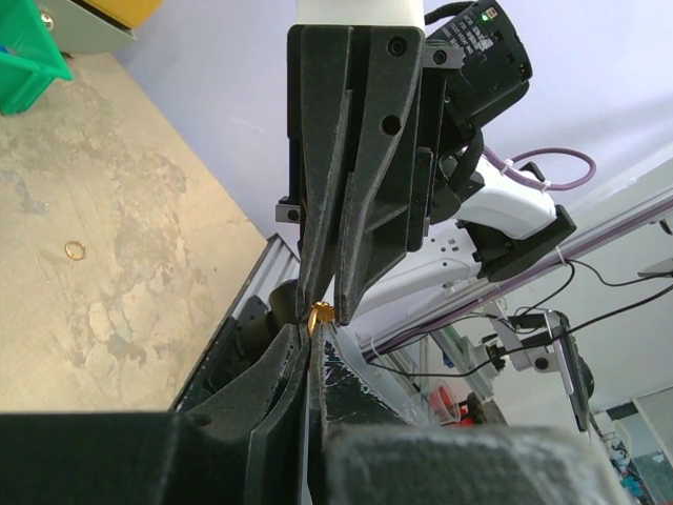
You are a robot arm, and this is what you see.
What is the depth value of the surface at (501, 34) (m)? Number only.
0.25

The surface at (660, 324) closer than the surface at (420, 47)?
no

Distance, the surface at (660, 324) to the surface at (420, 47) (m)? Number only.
2.85

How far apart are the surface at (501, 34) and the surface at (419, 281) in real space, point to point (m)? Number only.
0.34

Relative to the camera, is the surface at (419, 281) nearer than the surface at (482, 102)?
no

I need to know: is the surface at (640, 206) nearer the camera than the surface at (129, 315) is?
no

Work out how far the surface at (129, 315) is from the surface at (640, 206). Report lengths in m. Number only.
0.77

